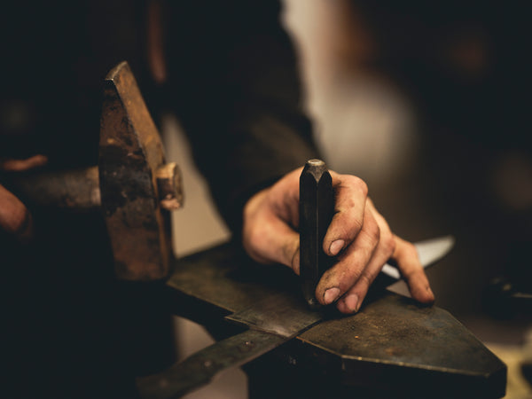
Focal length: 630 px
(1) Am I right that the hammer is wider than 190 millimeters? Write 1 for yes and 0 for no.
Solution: 0
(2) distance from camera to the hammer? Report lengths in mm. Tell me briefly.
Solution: 349 millimeters, roughly.
